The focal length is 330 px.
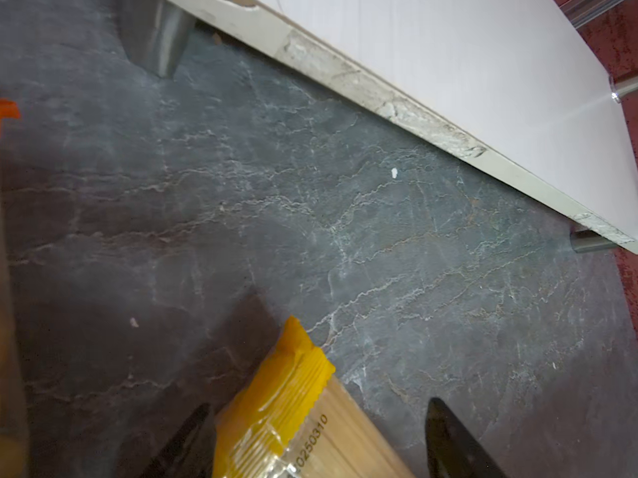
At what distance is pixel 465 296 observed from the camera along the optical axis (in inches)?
9.69

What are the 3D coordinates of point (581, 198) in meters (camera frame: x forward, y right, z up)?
(0.239, 0.188, 0.027)

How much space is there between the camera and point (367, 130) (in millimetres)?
217

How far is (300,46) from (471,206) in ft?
0.698

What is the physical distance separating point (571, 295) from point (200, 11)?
0.420 metres

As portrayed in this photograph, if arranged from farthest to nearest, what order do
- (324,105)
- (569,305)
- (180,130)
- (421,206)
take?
(569,305) > (421,206) > (324,105) > (180,130)

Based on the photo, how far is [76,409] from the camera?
10.9 centimetres

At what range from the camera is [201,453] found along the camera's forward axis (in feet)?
0.279

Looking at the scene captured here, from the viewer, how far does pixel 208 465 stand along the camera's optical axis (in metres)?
0.090

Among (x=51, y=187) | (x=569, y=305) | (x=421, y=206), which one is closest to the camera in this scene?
(x=51, y=187)

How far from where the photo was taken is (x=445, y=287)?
0.234m

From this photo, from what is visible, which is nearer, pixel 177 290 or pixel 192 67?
pixel 177 290

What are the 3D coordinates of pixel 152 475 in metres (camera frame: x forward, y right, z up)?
(0.071, -0.034, -0.045)

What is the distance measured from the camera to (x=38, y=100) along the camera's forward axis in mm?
117

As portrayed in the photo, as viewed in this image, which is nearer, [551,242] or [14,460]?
[14,460]

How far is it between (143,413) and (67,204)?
7.3 cm

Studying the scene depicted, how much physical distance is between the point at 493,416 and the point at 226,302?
0.681 feet

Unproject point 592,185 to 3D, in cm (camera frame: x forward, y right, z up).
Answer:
(26.1, 21.5, 4.0)

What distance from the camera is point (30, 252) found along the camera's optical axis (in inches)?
4.29

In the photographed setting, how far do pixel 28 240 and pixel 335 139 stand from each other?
0.487ft

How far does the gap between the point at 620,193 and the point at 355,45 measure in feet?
1.064

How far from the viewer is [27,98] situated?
0.115 m

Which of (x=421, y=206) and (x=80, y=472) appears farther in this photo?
(x=421, y=206)
